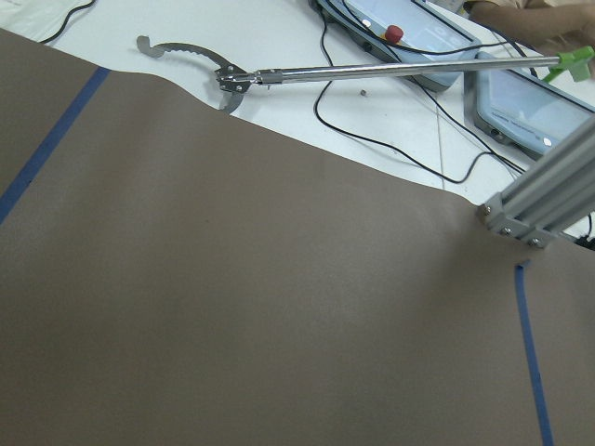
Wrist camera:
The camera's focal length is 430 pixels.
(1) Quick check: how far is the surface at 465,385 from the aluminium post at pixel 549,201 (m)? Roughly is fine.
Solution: Approx. 0.18m.
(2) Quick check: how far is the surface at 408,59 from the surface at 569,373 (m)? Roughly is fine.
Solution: Approx. 0.54m.
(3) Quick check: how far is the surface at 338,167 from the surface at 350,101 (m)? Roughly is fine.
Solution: Approx. 0.28m.
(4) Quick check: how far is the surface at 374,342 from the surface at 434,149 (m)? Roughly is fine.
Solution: Approx. 0.42m.
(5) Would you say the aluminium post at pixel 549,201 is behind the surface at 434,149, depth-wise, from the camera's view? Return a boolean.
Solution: False
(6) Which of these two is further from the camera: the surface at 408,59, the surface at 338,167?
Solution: The surface at 408,59.
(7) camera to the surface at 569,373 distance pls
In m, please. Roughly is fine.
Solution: Approx. 0.35m.
